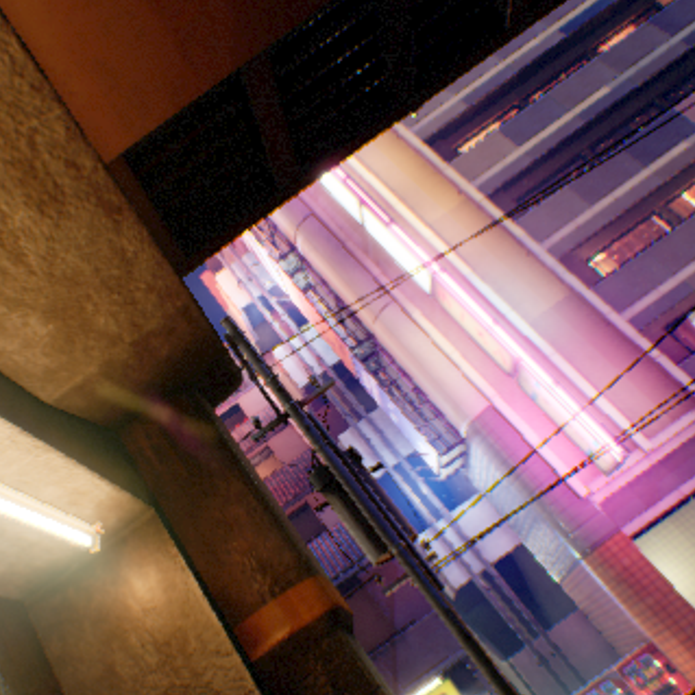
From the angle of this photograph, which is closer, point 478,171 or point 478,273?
point 478,273

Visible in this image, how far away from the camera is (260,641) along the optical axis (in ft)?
19.5

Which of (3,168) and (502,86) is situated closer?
(3,168)

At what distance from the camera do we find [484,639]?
25.7 meters

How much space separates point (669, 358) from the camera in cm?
2150

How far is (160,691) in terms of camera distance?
18.2ft

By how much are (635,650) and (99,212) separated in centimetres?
1825

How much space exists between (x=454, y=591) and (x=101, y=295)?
69.7 ft

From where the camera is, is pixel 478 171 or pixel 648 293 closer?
pixel 648 293

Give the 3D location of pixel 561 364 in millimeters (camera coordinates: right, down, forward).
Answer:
(5732, 591, 20293)

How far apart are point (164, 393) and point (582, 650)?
19375mm

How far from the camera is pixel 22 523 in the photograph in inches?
201

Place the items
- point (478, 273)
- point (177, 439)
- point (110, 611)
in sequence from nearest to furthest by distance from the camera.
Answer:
1. point (110, 611)
2. point (177, 439)
3. point (478, 273)

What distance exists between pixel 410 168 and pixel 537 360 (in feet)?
26.3

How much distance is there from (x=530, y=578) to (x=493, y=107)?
17.0 meters

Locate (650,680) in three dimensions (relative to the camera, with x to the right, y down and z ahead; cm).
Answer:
(730, 824, 1765)

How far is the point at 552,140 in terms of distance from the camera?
78.3 ft

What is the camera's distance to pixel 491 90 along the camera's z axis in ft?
82.5

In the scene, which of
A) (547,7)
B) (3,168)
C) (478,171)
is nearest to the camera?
(3,168)

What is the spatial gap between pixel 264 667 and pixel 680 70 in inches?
1026

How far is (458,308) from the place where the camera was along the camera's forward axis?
20347 millimetres

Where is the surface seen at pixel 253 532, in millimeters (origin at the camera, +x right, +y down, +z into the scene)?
(-902, 1773, 6431)

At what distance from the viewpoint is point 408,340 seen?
2173 centimetres
